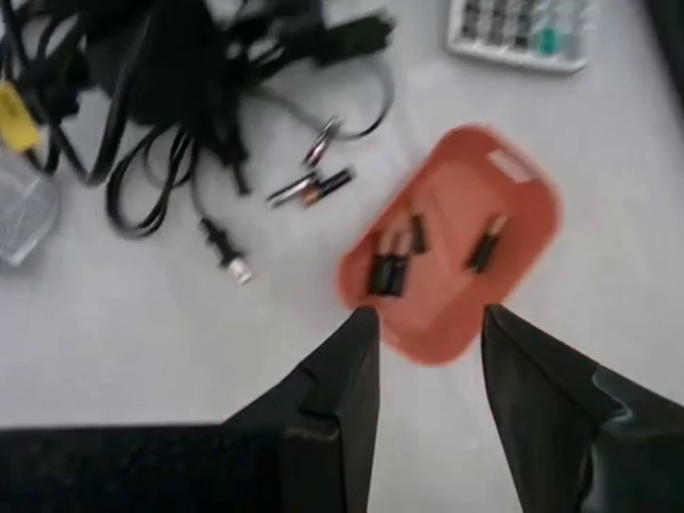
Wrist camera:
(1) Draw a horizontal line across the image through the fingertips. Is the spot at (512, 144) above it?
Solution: Yes.
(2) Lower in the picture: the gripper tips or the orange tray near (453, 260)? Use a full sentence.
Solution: In the picture, the gripper tips appear lower than the orange tray near (453, 260).
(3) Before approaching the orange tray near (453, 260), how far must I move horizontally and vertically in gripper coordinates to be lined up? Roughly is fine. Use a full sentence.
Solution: Move the gripper 4 centimetres to the right and 8 centimetres down.
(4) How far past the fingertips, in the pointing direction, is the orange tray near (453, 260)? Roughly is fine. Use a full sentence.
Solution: Along the tool axis, the orange tray near (453, 260) sits beyond the tool tip by 25 centimetres.
